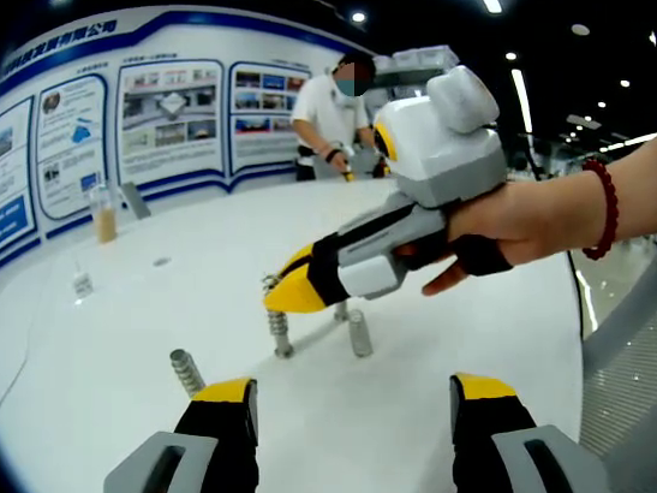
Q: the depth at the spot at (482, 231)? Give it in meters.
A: It's roughly 0.131 m from the lens.
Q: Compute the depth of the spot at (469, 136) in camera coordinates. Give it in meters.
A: About 0.115 m.
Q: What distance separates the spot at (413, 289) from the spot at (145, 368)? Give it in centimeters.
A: I get 31.6 cm.
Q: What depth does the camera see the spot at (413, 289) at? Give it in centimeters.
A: Looks like 30.2 cm.
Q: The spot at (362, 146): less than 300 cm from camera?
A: Yes.
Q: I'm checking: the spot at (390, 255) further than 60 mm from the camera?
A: Yes.
